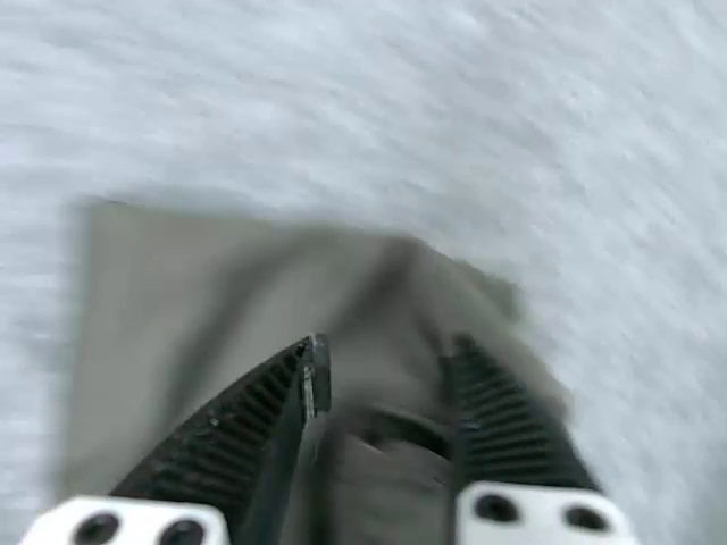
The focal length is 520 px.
How far off is the spot at (638, 139) from whoever took this picture in millimetres? 246 mm
Camera-to-spot at (607, 351) range in millimetres? 242 mm
What's the z-distance of the spot at (618, 254) from the camera in millimetres? 244 mm
How far from the camera would you say the spot at (360, 447) is in millimetres? 196 mm
Which sits further from the lens, the spot at (690, 281) or the spot at (278, 467)? The spot at (690, 281)
Is the separation between the spot at (298, 379) and the camera under 60 mm? Reply YES or NO. NO
How far are the spot at (638, 139) and the spot at (618, 254) from each other in millimetres? 56 mm
